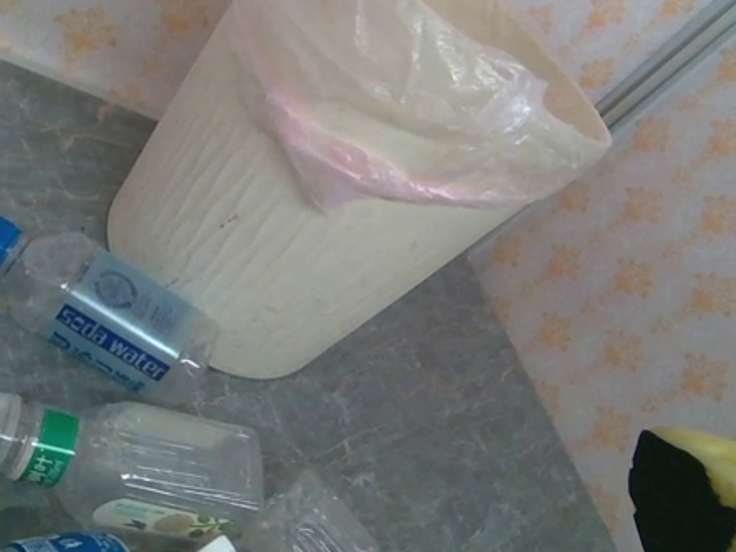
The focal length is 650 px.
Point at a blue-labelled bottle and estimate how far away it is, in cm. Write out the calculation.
Pixel: (82, 297)
Endpoints: (65, 349), (119, 258)
Apparent span = sqrt((119 - 65)^2 + (349 - 258)^2) = 106 px
True span: about 6.5 cm
Distance from the camera = focal length * true span / apparent span = 650 * 6.5 / 106 = 39.9 cm
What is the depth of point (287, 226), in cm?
39.7
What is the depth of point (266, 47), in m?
0.36
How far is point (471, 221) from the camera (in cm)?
39.7
